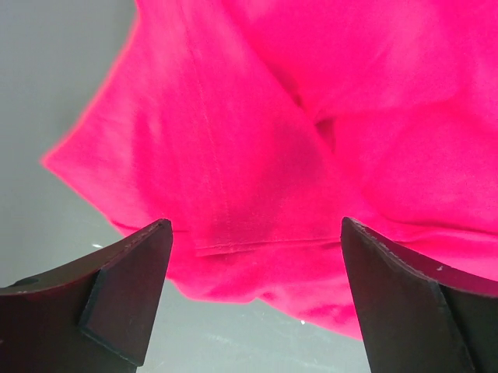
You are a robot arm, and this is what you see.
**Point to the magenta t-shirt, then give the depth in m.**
<257, 140>, 0.162 m

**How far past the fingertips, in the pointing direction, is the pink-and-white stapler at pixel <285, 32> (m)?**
I don't see a pink-and-white stapler.

